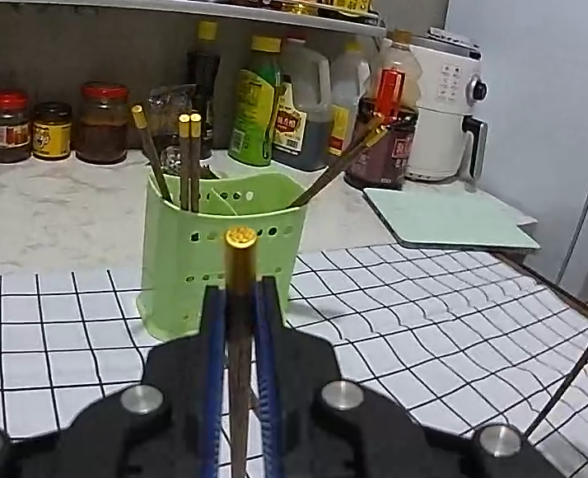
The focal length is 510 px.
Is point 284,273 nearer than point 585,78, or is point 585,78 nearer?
point 284,273

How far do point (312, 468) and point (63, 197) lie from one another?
0.685 metres

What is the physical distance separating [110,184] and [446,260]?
20.33 inches

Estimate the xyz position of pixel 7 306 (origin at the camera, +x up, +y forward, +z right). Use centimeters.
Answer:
(-7.1, 42.1, -26.6)

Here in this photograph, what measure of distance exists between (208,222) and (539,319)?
44.5 centimetres

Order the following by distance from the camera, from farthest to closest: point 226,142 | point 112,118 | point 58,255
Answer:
point 226,142 → point 112,118 → point 58,255

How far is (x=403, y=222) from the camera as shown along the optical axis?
782 mm

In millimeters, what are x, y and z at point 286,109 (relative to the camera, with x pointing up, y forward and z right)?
(241, 926, -13)

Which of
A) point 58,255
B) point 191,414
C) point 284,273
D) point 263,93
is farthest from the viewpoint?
point 263,93

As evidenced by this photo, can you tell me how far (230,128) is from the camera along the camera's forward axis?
0.959 metres

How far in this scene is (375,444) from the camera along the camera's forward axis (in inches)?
2.78

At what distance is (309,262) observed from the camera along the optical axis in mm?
631

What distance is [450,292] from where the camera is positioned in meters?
0.613

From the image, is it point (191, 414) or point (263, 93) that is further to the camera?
point (263, 93)

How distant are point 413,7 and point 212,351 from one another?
115.9 centimetres

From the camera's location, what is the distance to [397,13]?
1.054 meters

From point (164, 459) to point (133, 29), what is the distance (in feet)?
2.830

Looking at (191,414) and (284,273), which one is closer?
(191,414)

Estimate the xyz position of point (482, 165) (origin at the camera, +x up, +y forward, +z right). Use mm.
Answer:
(144, 1002, 396)

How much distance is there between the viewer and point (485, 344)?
52.6 centimetres

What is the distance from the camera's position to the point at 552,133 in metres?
0.914

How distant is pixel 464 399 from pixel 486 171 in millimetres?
746

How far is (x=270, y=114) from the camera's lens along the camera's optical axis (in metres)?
0.906
